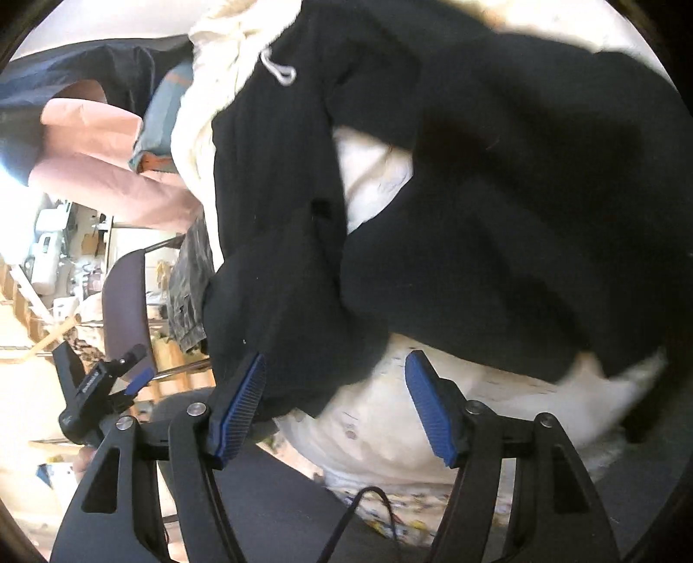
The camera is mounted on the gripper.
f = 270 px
[INFO] lens-to-pixel [396, 175] distance: 0.199 metres
[INFO] camera-to-pixel [299, 433] distance: 0.284 metres
[INFO] shallower of pixel [196, 136] and pixel [328, 122]: pixel [328, 122]
[INFO] pixel [120, 277] vs pixel [522, 463] farther: pixel [120, 277]
[INFO] pixel [396, 175] distance from pixel [328, 122]: 0.112 metres
